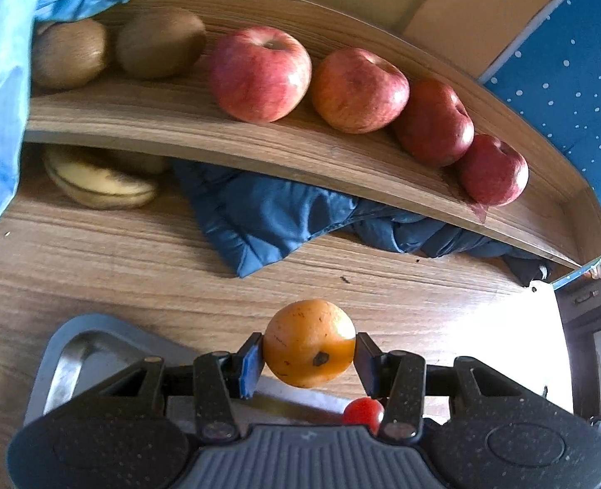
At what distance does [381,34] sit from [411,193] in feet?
0.341

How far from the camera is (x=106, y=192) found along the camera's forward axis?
15.5 cm

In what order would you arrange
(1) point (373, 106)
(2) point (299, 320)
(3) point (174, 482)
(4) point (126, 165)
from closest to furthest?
(3) point (174, 482)
(2) point (299, 320)
(1) point (373, 106)
(4) point (126, 165)

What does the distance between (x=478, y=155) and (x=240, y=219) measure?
0.160 metres

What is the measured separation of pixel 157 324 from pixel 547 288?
42.1 cm

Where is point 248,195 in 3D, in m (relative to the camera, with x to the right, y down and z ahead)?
(-0.028, -0.026, 0.163)

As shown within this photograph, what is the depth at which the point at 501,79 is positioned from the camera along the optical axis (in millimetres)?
186

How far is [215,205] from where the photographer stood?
6.81 inches

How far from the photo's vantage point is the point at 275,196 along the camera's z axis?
158 mm

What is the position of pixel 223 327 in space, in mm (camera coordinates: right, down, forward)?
(-40, 42, 152)

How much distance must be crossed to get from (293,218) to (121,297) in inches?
3.98

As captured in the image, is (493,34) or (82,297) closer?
(82,297)

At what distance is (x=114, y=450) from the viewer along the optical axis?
44 mm

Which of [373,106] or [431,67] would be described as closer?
[373,106]

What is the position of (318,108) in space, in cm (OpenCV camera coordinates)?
(0.9, -7.5, 15.9)

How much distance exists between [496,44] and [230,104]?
0.206 m

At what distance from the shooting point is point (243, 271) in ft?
0.546

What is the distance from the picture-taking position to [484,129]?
217mm

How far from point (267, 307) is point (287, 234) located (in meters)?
0.041

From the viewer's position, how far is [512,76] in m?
0.184

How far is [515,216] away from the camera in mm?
201

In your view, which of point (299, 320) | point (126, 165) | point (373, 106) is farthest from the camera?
point (126, 165)
